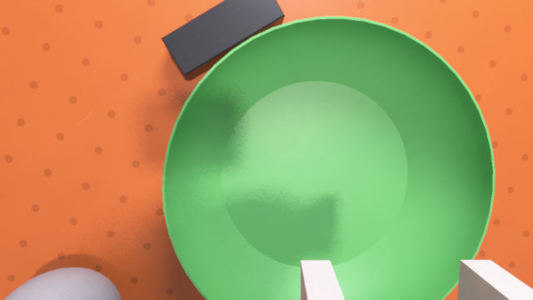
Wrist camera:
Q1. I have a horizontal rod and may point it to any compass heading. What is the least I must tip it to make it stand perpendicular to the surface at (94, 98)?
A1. 90°

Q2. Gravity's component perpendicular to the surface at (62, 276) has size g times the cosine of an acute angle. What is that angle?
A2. 89°

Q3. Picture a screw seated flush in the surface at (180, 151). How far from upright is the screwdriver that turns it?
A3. 72°

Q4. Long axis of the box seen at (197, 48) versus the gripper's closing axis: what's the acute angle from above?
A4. 30°

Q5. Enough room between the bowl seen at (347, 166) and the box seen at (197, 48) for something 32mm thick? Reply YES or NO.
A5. NO

